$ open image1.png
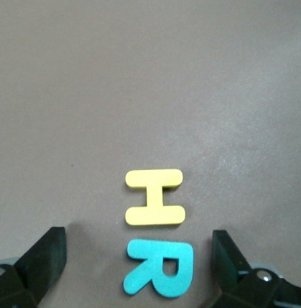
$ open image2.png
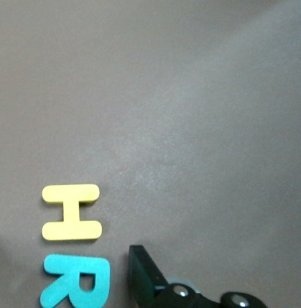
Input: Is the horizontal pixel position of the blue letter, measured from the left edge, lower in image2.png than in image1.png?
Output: yes
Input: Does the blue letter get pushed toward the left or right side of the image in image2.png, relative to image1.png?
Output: left
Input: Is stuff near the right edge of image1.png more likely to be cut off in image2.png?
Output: no
